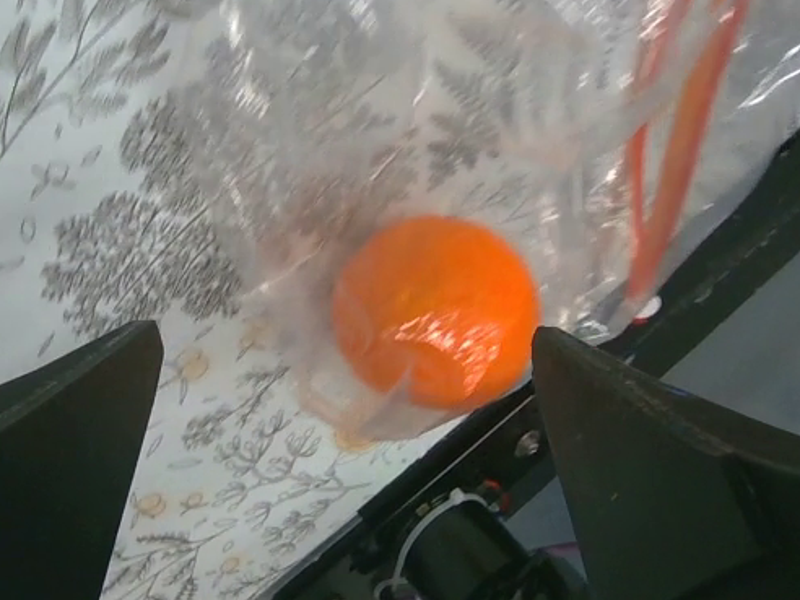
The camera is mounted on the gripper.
Query: In 3D, how far are the fingertips from the orange ball @ (436,300)? Round it. Tell me briefly.
Result: Something like 3 inches.
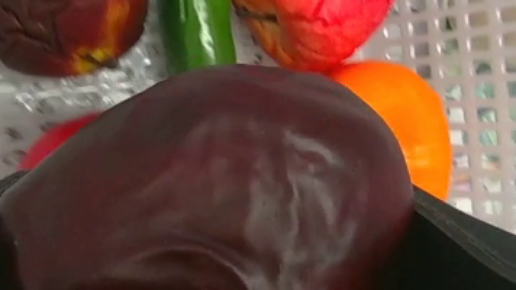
Query: In 3D, how far are the fingertips from the orange ball @ (402,97)? Round it. Tell me briefly.
Result: Something like 5 inches.
